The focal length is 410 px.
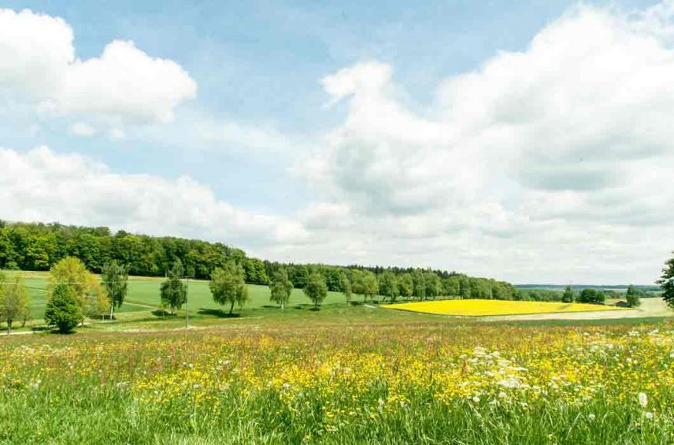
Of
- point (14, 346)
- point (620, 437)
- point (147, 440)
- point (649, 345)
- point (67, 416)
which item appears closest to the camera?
point (620, 437)

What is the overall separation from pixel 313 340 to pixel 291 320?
174 ft

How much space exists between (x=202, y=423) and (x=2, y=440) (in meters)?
2.60

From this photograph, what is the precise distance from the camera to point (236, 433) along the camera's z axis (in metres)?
5.46

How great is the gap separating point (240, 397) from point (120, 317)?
79799 millimetres

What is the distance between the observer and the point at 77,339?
1037 inches

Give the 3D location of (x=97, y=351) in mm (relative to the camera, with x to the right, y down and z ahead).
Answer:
(-9131, 4894, 15531)

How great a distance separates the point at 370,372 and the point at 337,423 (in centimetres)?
249

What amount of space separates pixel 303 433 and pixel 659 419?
4225mm

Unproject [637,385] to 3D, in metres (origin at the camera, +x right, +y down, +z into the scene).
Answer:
(4.39, 2.38, 5.96)

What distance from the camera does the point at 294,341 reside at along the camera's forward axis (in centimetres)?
1867

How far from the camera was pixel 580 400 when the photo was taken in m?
5.38

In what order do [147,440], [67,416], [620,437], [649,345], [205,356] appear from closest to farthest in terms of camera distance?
1. [620,437]
2. [147,440]
3. [67,416]
4. [649,345]
5. [205,356]

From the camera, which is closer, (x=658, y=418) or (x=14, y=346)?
(x=658, y=418)

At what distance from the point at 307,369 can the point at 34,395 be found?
16.8ft

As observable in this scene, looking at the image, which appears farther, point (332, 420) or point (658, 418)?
point (332, 420)

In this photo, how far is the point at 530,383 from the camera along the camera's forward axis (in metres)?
6.50

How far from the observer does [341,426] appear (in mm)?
5270

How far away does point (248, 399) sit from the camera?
6738 mm

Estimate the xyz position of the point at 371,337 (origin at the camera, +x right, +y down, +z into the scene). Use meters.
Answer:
(1.72, 5.83, 20.58)

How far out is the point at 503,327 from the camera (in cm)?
2892

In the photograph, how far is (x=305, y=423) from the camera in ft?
19.3

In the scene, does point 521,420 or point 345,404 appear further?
point 345,404
